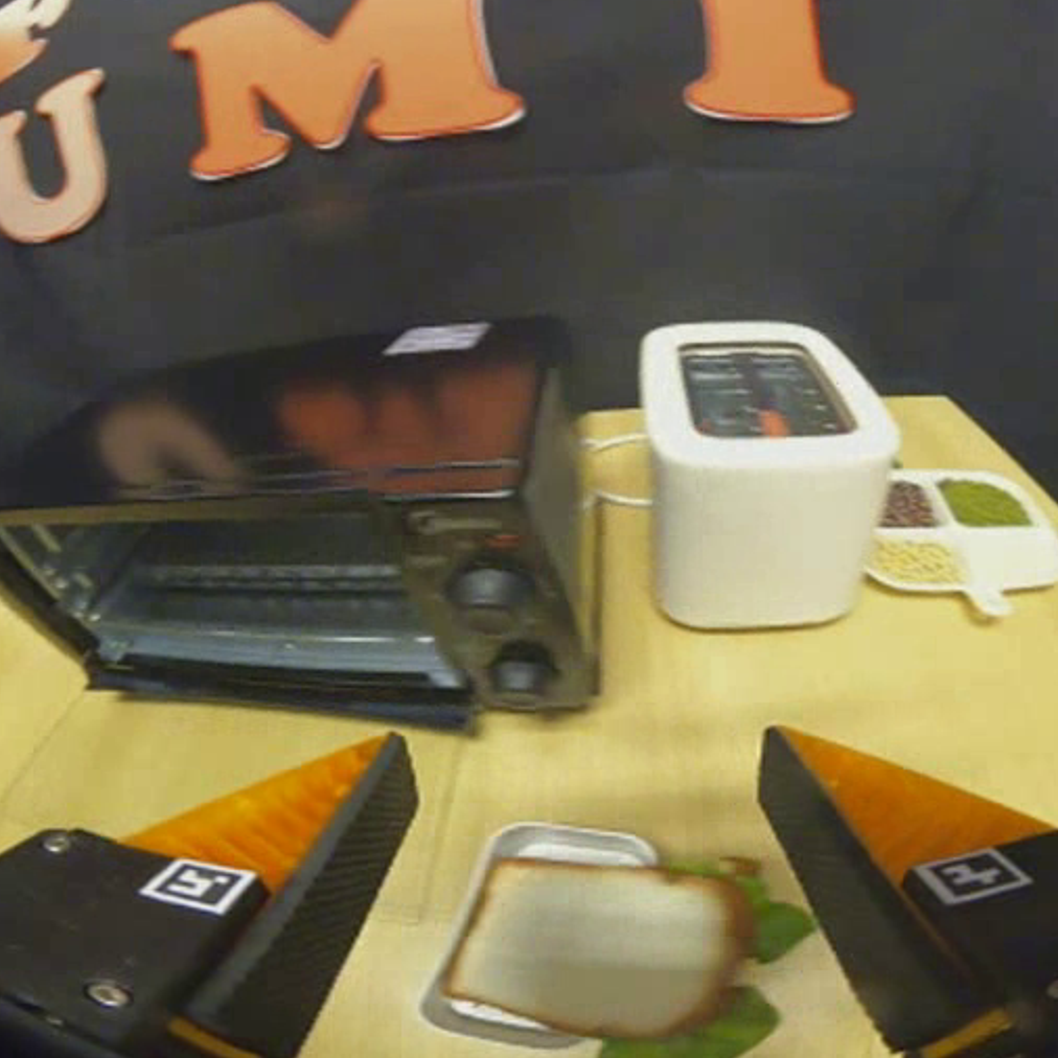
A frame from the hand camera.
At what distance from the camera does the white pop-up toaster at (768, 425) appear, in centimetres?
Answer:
About 34.4 centimetres.
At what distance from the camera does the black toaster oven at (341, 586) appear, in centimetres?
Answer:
About 41.9 centimetres.
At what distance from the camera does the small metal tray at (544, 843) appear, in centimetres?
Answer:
About 28.7 centimetres.
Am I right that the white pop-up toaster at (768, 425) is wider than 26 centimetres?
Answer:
nope
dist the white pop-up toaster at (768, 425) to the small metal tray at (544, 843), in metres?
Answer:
Around 0.263 metres.
